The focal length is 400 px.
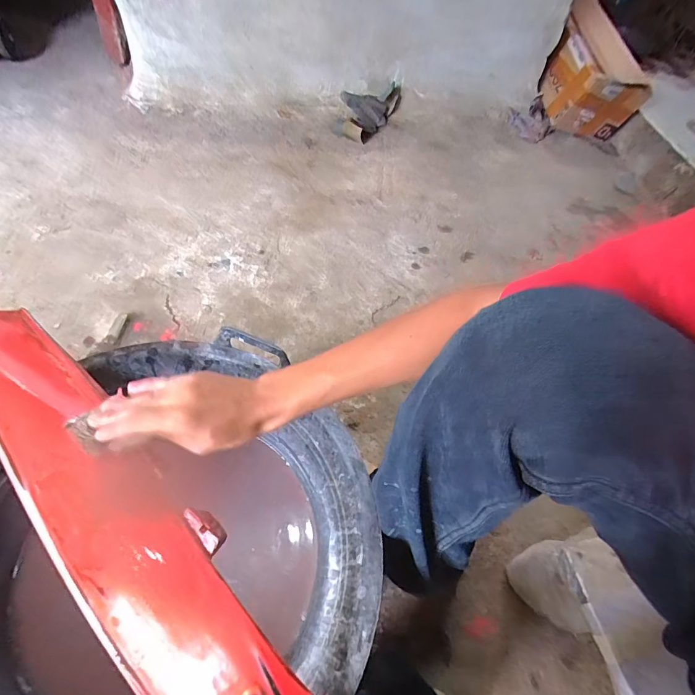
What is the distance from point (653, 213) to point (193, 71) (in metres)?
1.50

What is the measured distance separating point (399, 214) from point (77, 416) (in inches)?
33.75

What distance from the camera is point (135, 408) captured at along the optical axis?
37.5 cm

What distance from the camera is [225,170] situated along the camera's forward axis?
108.6 cm

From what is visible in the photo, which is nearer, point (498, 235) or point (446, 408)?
point (446, 408)

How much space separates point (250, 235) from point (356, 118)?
0.58 m

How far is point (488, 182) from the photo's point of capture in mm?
1153

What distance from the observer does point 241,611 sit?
12.85 inches

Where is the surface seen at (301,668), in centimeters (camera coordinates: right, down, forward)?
(-4.8, 33.3, 41.0)

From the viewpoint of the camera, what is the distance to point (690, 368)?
0.18 metres

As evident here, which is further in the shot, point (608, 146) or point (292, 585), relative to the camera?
point (608, 146)

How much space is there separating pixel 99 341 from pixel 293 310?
36.7cm

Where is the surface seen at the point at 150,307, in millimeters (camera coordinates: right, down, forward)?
(-399, -81, 800)

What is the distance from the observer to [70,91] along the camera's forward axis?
1.20m

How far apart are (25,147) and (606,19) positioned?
7.772 feet

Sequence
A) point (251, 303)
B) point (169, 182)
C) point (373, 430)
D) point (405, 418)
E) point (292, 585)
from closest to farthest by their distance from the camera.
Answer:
point (405, 418)
point (292, 585)
point (373, 430)
point (251, 303)
point (169, 182)

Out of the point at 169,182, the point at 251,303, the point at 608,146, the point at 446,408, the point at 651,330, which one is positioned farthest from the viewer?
the point at 608,146

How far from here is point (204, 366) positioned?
1.751 feet

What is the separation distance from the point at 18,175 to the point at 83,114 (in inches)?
13.39

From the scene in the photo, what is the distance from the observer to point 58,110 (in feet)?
3.85

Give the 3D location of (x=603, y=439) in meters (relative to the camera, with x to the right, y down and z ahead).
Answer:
(0.117, 0.042, 0.180)

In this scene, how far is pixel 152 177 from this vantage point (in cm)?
103.4

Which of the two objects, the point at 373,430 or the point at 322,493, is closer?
the point at 322,493
